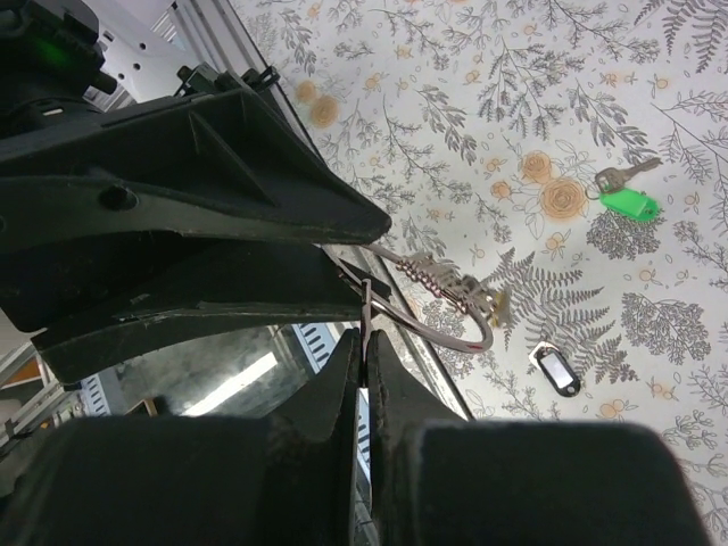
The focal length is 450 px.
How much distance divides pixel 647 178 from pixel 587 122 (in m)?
0.07

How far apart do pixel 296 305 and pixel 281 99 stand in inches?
18.54

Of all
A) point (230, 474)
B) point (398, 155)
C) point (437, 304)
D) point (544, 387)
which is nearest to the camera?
point (230, 474)

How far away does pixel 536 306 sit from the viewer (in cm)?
41.5

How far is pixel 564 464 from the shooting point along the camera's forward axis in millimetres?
32

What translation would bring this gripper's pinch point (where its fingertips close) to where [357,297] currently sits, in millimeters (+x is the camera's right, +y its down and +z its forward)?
(-3, -12, 13)

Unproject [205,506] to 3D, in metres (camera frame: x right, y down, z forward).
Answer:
(-0.011, 0.016, 0.030)

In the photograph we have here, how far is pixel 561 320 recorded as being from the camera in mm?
405

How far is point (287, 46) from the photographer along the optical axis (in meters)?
0.56

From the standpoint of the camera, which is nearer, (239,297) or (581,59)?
(239,297)

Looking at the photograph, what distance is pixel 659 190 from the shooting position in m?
0.38

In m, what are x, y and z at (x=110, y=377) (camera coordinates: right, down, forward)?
(-0.378, 0.146, 0.649)

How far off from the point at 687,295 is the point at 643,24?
0.24 m

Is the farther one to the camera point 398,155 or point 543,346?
point 398,155

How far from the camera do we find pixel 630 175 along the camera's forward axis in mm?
390

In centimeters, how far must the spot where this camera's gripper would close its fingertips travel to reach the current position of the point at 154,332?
7.8

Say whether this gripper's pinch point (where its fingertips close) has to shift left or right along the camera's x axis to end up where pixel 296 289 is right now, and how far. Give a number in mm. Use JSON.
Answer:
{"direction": "left", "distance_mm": 26}

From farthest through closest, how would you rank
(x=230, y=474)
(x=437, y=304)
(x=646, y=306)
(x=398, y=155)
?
(x=398, y=155) > (x=437, y=304) > (x=646, y=306) > (x=230, y=474)

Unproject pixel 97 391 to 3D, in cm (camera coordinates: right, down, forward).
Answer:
(-40.3, 17.0, 65.7)

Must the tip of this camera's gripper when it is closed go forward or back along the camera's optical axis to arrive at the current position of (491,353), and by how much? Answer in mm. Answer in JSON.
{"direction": "forward", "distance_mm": 279}

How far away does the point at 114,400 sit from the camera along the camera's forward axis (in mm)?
640

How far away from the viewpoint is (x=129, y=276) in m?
0.16

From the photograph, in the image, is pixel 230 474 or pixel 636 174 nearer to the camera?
pixel 230 474

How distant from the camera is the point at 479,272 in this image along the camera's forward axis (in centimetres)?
44.0

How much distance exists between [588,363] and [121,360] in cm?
37.0

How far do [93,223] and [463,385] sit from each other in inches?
14.78

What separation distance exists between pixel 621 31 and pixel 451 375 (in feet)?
1.18
